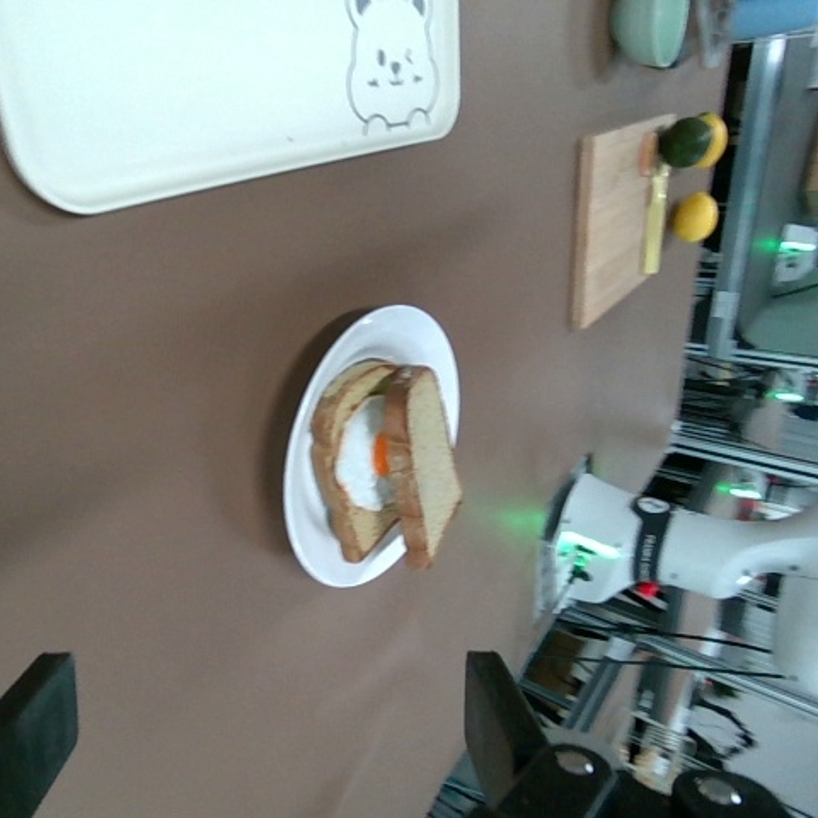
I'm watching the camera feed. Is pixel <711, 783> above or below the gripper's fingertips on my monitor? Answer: In the photo, pixel <711, 783> is below the gripper's fingertips.
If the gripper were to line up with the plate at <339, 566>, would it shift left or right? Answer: Right, as far as I can tell.
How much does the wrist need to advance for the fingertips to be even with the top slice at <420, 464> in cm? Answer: Roughly 33.2 centimetres ahead of the tips.
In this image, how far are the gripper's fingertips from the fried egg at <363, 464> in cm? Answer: About 33.5 centimetres straight-line.
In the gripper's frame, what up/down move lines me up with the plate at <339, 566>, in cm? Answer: The gripper should go 8.5 centimetres down.
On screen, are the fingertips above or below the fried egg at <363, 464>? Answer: The fingertips appear below the fried egg at <363, 464> in the photo.
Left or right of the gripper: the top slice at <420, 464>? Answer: Right, as far as I can tell.
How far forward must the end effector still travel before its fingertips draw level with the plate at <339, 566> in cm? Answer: Close to 34.5 centimetres.
